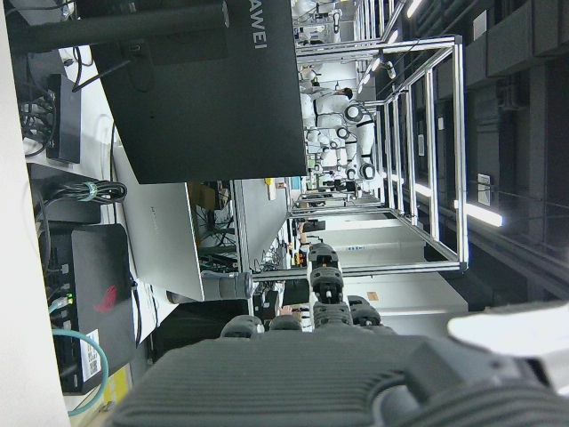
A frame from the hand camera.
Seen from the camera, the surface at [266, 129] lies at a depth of 68.1 centimetres.
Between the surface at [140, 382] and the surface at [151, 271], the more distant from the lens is the surface at [151, 271].
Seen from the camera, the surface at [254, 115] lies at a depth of 67.0 centimetres.
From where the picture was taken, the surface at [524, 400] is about 6.4 centimetres away.
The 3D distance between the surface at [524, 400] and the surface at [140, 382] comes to 7.6 centimetres.
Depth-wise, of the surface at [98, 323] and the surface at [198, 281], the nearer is the surface at [98, 323].
